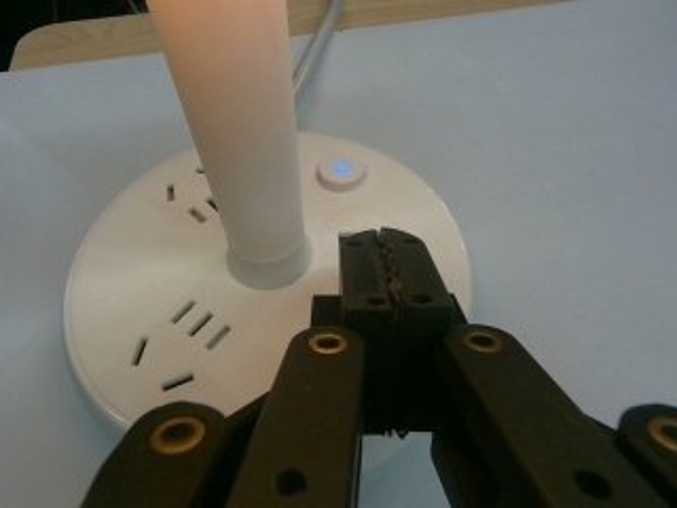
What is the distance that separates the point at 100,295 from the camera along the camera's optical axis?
12.5cm

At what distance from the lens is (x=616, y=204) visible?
0.186 m

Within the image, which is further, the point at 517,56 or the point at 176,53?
the point at 517,56

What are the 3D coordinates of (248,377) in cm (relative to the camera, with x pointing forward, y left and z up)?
(11.0, 2.2, -3.0)

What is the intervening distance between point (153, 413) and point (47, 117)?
0.705 ft

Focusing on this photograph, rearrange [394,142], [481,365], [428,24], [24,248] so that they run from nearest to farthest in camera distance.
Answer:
[481,365] → [24,248] → [394,142] → [428,24]

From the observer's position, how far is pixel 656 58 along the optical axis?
25.2 cm

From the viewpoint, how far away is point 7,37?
3.479 ft

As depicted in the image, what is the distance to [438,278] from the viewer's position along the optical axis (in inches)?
3.25

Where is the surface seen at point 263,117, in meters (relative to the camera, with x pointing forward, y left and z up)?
(0.086, 0.014, 0.025)

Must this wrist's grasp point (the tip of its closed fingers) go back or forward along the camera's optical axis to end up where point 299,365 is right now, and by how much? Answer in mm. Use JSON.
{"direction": "back", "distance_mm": 47}

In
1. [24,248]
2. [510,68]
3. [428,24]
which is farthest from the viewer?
[428,24]

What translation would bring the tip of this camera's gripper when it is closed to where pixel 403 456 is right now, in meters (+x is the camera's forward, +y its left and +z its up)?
(0.013, -0.009, -0.048)

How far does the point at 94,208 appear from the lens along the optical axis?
183 millimetres

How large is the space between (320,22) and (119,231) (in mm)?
193

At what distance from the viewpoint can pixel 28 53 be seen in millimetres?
296

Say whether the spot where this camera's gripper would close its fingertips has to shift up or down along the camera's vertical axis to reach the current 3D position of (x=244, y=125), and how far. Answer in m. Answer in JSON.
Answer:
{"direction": "up", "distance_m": 0.031}

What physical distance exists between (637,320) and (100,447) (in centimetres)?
17.2

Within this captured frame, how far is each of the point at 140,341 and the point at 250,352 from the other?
0.095 ft

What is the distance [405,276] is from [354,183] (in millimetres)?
71

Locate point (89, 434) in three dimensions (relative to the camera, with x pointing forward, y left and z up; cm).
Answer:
(13.1, 7.2, -5.2)

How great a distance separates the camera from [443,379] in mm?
72

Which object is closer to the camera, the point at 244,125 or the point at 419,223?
the point at 244,125

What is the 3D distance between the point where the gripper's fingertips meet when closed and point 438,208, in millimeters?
44

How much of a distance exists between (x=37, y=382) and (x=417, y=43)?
0.243 m

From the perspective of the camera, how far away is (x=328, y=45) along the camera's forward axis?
0.260 metres

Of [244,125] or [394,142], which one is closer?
[244,125]
